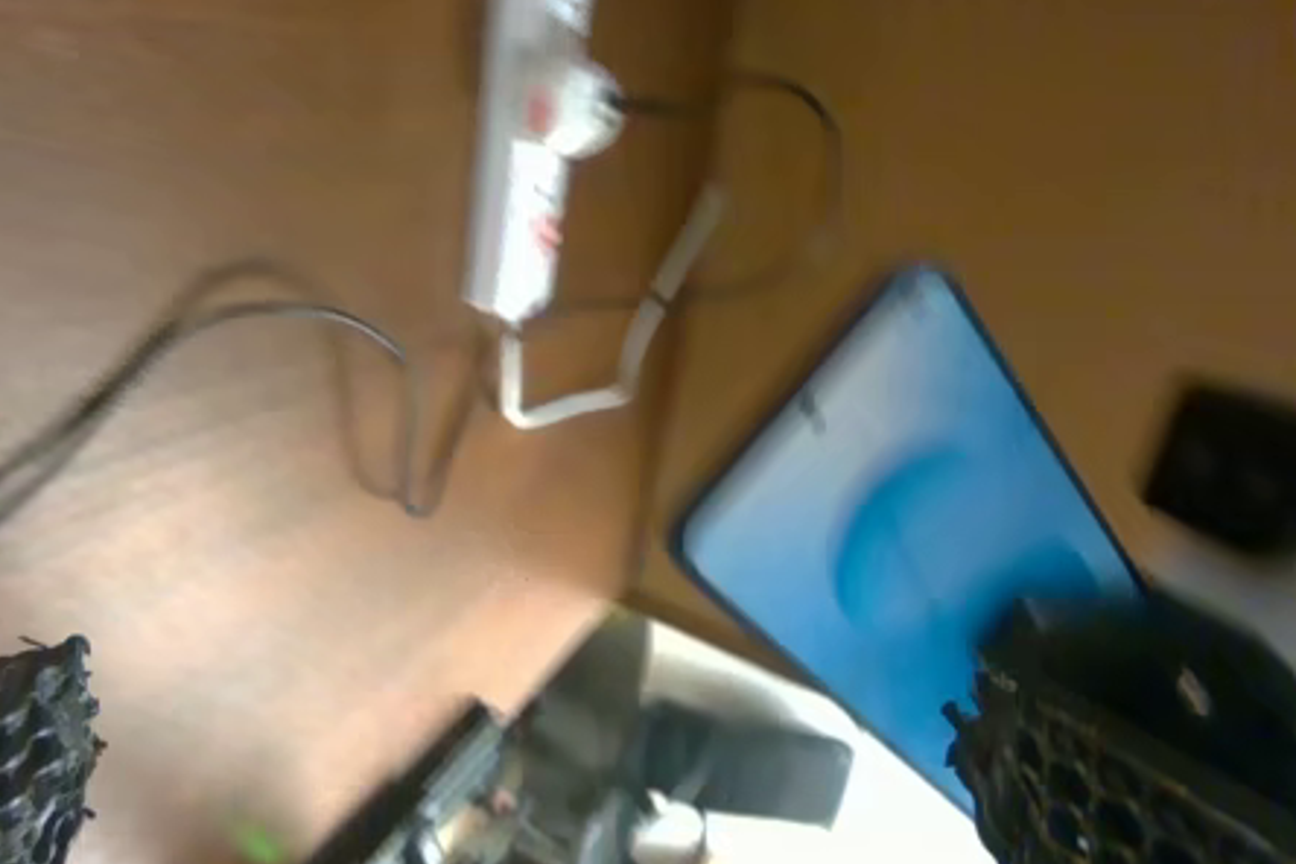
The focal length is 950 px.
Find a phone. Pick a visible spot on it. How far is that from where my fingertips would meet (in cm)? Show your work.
Where the fingertips would meet: at (538, 714), depth ~ 9.5 cm
Phone: at (891, 518), depth ~ 18.8 cm
Ahead = object depth - fingertip depth = 18.8 - 9.5 = 9.3 cm
Right of the fingertips ~ 6.9 cm
Down from the fingertips ~ -0.6 cm
Straight-line distance = sqrt(ahead**2 + right**2 + down**2) = sqrt(9.3**2 + 6.9**2 + (-0.6)**2) = 11.6 cm
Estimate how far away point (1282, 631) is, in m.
0.238
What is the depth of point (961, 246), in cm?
78.4
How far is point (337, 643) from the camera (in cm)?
53.9
